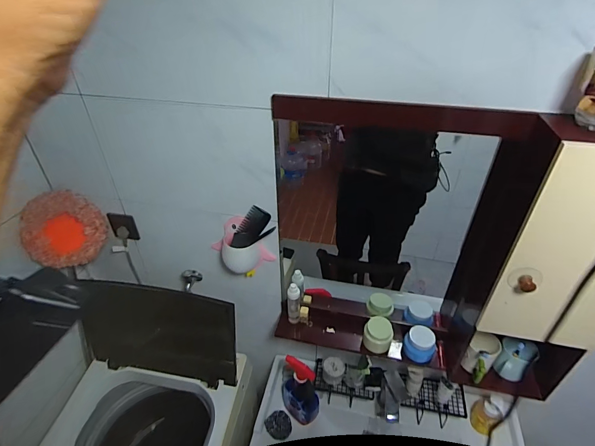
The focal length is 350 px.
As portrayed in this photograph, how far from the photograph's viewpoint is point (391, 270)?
5.864ft

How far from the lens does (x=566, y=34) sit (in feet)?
1.85

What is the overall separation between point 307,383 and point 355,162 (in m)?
0.84

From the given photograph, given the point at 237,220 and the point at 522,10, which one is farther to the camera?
the point at 237,220

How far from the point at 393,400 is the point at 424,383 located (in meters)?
0.14

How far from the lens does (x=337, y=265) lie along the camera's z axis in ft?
5.93

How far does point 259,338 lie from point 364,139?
2.718 ft

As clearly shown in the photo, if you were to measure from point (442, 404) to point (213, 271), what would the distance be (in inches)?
34.75

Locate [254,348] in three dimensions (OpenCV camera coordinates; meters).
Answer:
(-0.159, 0.467, 1.294)

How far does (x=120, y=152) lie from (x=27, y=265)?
0.42 meters

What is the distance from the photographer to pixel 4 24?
0.361 ft

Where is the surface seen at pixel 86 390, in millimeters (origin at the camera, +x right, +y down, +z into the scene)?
(-759, 604, 1249)

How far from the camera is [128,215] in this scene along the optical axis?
1088 mm

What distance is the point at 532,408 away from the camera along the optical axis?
1078mm

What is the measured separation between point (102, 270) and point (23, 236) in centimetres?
33.9

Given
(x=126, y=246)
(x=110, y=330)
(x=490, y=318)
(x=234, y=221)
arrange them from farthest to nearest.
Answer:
1. (x=110, y=330)
2. (x=126, y=246)
3. (x=234, y=221)
4. (x=490, y=318)

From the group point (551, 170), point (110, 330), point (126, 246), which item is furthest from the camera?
point (110, 330)

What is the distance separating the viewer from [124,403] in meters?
1.36

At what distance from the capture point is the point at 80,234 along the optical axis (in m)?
1.13

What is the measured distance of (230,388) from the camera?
1.19 meters

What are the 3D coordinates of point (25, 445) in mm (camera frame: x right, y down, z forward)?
(-948, 776, 1212)

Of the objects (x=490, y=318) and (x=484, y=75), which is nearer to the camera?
(x=484, y=75)

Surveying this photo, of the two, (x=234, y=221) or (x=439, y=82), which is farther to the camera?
(x=234, y=221)
